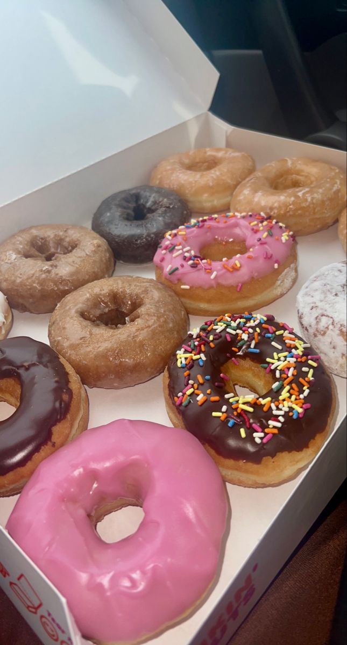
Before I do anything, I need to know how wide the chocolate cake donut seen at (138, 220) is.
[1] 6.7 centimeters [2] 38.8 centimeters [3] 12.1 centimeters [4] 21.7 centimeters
1
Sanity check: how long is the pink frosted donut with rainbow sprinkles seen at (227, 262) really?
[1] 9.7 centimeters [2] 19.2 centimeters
1
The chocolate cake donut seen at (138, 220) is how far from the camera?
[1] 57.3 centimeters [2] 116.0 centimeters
1
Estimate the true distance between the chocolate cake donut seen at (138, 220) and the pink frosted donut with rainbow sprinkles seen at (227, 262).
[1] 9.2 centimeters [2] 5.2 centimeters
1
